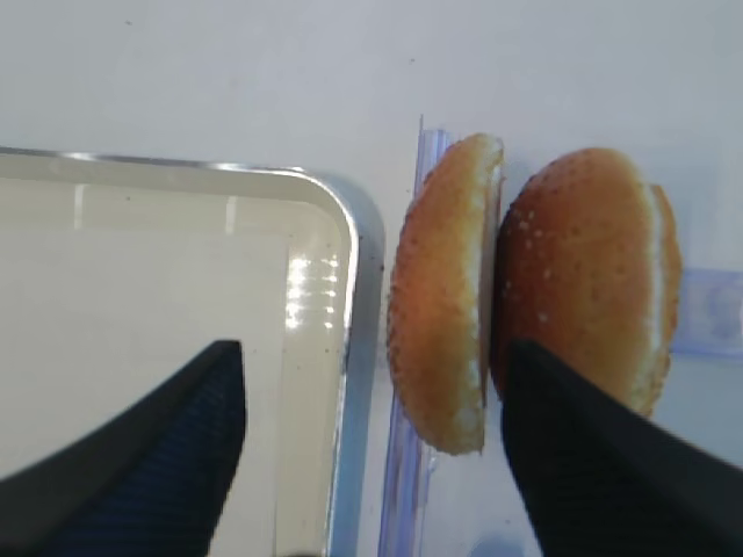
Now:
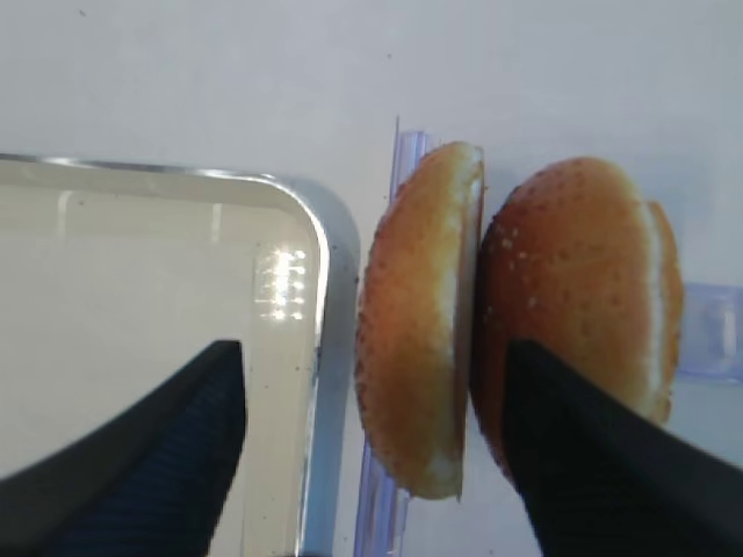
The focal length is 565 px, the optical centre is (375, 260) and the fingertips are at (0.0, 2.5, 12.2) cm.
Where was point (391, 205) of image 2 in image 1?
[419, 192]
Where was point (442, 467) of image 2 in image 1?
[468, 416]
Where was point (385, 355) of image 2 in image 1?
[417, 320]
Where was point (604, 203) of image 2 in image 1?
[611, 186]
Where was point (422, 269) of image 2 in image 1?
[450, 243]
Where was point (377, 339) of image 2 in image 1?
[410, 306]
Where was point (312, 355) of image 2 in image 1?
[342, 337]
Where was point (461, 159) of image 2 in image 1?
[484, 147]
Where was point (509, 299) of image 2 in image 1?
[526, 273]
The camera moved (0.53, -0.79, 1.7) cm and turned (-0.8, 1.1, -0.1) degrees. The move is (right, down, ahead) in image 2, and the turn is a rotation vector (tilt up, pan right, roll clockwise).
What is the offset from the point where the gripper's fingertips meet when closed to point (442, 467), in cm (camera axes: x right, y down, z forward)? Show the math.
Match in image 1: (468, 416)
Lens distortion: small
Corrected for the turn = (468, 416) rotated by (0.8, -1.1, 0.1) degrees = (456, 407)
Disparity in y = 407 - 467 = -60 px
Pixels from centre = 407 - 260 = 147 px
Depth = (focal length * move down - pixels from centre * move ahead) / disparity = (565 * (-0.79) - 147 * 1.7) / (-60) = (-446.35 - 249.9) / (-60) = -696.25 / (-60) = 11.6 cm
Right of the camera = (x - centre x) * depth / focal length = (442 - 375) * 11.6 / 565 = 1.4 cm
Down from the camera = (y - centre y) * depth / focal length = (467 - 260) * 11.6 / 565 = 4.2 cm
Offset = (right, down, depth) - fingertips = (1.4, 4.2, 11.6) - (0.0, 2.5, 12.2) = (1.4, 1.7, -0.6) cm
Between the fingers? maybe
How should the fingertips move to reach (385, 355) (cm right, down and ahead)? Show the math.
Match in image 1: (417, 320)
Lens distortion: small
Corrected for the turn = (417, 320) rotated by (0.8, -1.1, 0.1) degrees = (406, 312)
Disparity in y = 312 - 355 = -43 px
Pixels from centre = 312 - 260 = 52 px
Depth = (focal length * move down - pixels from centre * move ahead) / disparity = (565 * (-0.79) - 52 * 1.7) / (-43) = (-446.35 - 88.4) / (-43) = -534.75 / (-43) = 12.4 cm
Right of the camera = (x - centre x) * depth / focal length = (385 - 375) * 12.4 / 565 = 0.2 cm
Down from the camera = (y - centre y) * depth / focal length = (355 - 260) * 12.4 / 565 = 2.1 cm
Offset = (right, down, depth) - fingertips = (0.2, 2.1, 12.4) - (0.0, 2.5, 12.2) = (0.2, -0.4, 0.2) cm
Between the fingers? yes
